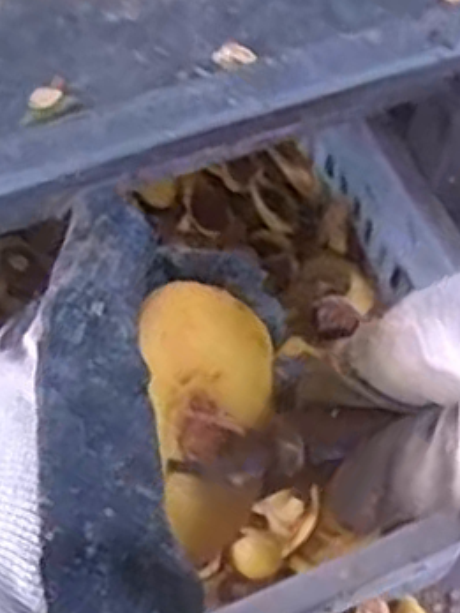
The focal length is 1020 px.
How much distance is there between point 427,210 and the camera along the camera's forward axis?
1.855ft

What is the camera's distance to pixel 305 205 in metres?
0.670

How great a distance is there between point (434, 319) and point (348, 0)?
23.6cm

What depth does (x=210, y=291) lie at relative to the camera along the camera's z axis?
294 mm

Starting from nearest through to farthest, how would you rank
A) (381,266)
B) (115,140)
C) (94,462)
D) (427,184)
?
(94,462) → (115,140) → (427,184) → (381,266)

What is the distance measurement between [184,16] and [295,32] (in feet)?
0.161

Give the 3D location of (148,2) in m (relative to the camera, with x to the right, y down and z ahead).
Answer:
(-0.036, -0.132, 0.466)

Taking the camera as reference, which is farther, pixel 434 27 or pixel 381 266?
pixel 381 266

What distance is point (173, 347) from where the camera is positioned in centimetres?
28.0

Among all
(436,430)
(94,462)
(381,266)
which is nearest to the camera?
(94,462)

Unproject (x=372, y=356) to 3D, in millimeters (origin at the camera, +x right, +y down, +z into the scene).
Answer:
(39, 14, 280)

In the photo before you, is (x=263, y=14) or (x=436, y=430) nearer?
(x=436, y=430)

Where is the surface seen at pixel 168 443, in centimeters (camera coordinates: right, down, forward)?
(-1.7, 3.7, 27.8)

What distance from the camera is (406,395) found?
277mm

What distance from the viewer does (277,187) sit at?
2.197ft

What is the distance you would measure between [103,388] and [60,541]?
0.127 feet

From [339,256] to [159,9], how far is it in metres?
0.231

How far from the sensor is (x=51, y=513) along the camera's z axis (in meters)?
0.234

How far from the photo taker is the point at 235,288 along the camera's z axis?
29.8cm

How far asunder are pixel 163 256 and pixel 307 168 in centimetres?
38.1

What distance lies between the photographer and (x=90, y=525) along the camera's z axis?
23.7 centimetres

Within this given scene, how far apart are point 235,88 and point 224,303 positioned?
116 millimetres

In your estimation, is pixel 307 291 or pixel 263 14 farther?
pixel 307 291
